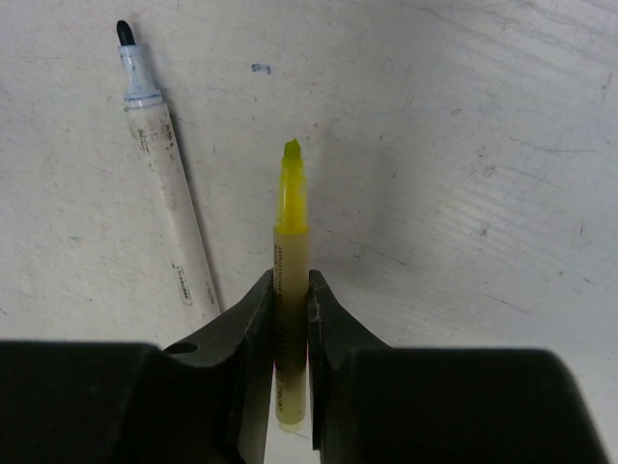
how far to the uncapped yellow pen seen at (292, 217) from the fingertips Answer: 4.6 cm
